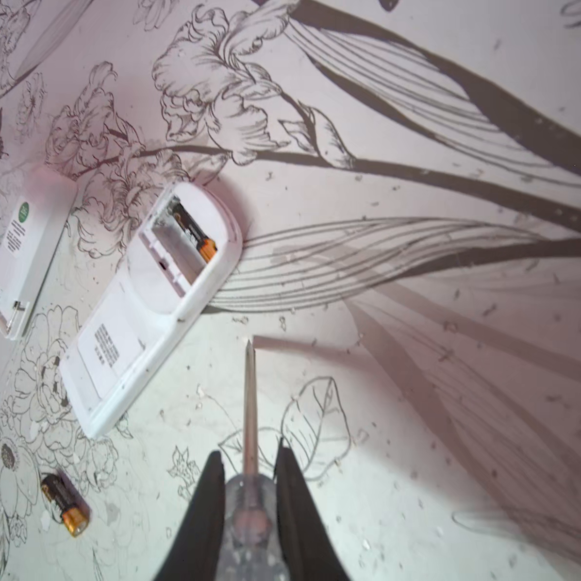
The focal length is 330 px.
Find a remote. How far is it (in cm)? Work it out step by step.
Pixel: (154, 301)
Endpoints: (75, 416), (219, 199)
Apparent span = √((219 - 75)² + (416 - 199)²) = 260 px
Physical span ≈ 14.5 cm
Distance = focal length · physical span / apparent span = 330 · 14.5 / 260 = 18.4 cm
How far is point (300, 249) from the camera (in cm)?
15.0
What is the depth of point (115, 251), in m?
0.221
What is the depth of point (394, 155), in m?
0.134
